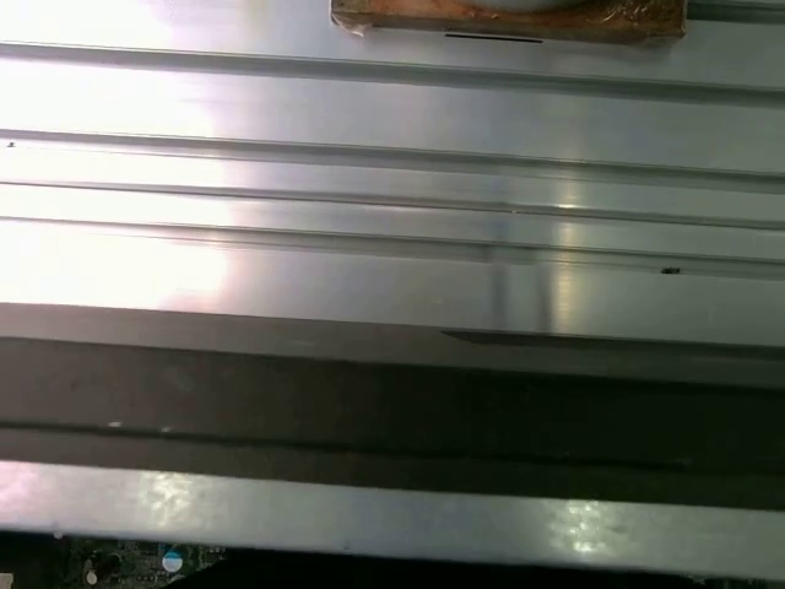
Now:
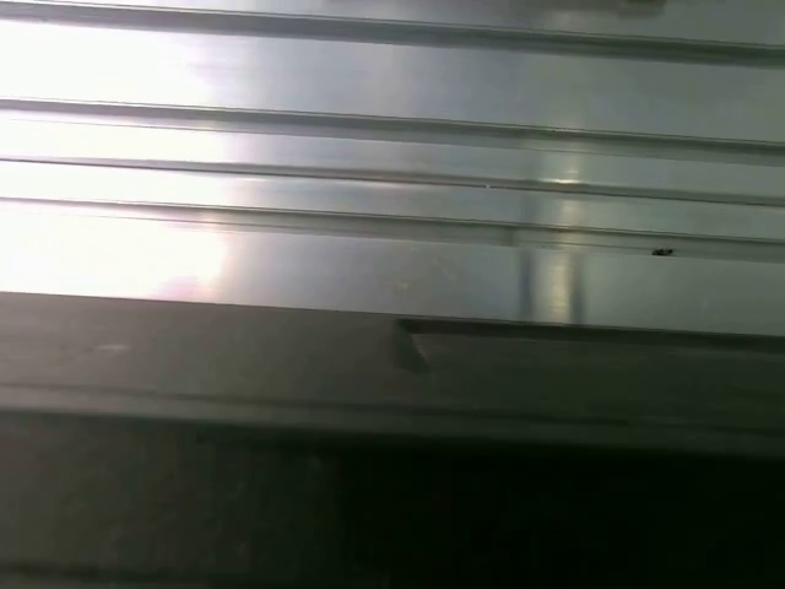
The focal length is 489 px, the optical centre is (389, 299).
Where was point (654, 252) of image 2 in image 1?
[663, 270]
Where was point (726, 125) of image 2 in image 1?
[726, 158]
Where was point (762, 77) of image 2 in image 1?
[756, 116]
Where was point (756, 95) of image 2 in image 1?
[751, 131]
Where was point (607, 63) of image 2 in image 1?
[619, 102]
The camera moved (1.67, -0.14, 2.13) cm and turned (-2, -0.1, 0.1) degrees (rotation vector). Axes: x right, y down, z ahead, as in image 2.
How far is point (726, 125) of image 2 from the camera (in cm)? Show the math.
Match in image 1: (726, 158)
Lens distortion: small
Corrected for the turn = (726, 158) rotated by (2, 0.1, -0.1) degrees = (731, 139)
Disparity in y = 139 - 125 = 14 px
Pixels from centre = 139 - 299 = -160 px
Depth = (focal length * move down - pixels from centre * move ahead) / disparity = (489 * (-0.14) - (-160) * 2.13) / 14 = (-68.46 - (-340.8)) / 14 = 272.34 / 14 = 19.5 cm
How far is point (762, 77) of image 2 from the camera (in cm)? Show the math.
Match in image 1: (756, 116)
Lens distortion: small
Corrected for the turn = (756, 116) rotated by (2, 0.1, -0.1) degrees = (762, 95)
Disparity in y = 95 - 77 = 18 px
Pixels from centre = 95 - 299 = -204 px
Depth = (focal length * move down - pixels from centre * move ahead) / disparity = (489 * (-0.14) - (-204) * 2.13) / 18 = (-68.46 - (-434.52)) / 18 = 366.06 / 18 = 20.3 cm
